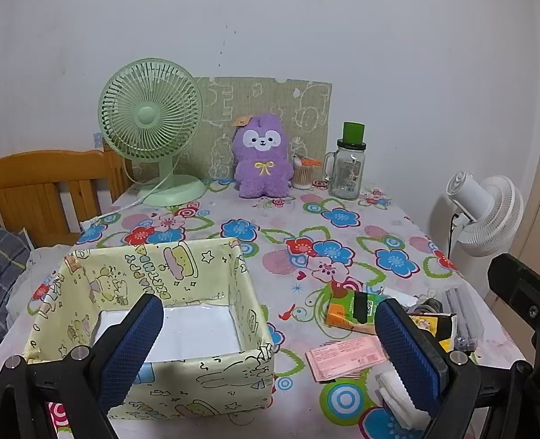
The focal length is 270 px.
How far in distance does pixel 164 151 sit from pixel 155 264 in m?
0.318

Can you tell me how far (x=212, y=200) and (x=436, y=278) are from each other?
49.4cm

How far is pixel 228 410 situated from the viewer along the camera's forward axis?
7.58 inches

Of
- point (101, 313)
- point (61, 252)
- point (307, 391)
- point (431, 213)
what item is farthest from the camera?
point (431, 213)

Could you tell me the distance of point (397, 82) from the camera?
2.171 feet

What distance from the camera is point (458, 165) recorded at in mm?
791

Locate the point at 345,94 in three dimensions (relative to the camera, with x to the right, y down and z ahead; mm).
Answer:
(211, -347, 677)

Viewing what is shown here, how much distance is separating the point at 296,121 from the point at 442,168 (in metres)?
0.541

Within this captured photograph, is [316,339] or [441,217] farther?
[441,217]

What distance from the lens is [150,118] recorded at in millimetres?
451

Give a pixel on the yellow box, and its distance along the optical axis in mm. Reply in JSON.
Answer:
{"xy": [221, 372], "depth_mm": 160}

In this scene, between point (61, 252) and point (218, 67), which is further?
point (218, 67)

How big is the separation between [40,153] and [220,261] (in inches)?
30.99

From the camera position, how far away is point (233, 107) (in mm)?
677

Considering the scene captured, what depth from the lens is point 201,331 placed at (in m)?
0.278

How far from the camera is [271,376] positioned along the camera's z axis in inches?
7.07

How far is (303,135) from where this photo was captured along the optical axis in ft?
2.382

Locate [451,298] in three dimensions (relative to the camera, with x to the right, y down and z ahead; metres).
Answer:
(0.233, 0.100, 0.281)
